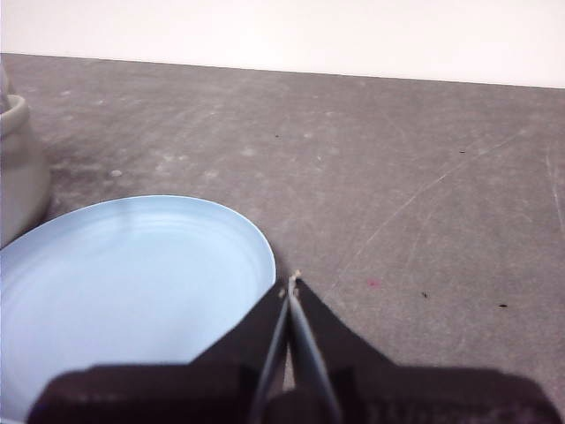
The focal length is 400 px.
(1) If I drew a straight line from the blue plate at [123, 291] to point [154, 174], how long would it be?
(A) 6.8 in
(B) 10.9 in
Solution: (A) 6.8 in
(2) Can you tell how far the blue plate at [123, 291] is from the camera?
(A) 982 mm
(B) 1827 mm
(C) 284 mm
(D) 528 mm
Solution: (C) 284 mm
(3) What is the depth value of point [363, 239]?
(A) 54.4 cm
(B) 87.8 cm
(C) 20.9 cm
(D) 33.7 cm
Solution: (D) 33.7 cm
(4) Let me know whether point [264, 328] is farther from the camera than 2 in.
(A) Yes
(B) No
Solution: (A) Yes
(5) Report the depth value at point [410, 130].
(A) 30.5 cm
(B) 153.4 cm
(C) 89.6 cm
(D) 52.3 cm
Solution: (D) 52.3 cm
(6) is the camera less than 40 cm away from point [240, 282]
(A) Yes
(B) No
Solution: (A) Yes
